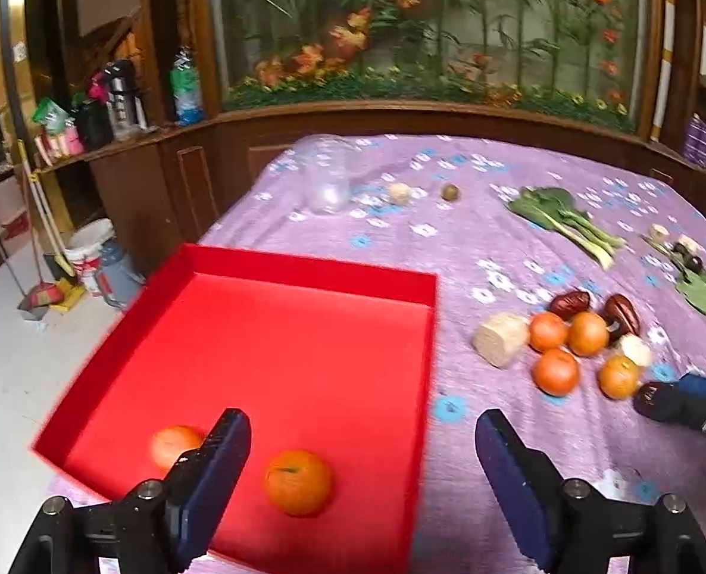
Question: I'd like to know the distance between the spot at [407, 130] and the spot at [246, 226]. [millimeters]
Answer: 1041 millimeters

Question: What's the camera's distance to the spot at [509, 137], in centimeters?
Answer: 122.0 centimeters

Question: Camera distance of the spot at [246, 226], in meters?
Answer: 0.427 meters

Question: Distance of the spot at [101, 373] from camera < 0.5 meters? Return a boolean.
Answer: true

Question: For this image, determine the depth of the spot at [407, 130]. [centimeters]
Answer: 127.2 centimeters

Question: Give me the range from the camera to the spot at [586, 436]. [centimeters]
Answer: 19.4 centimeters

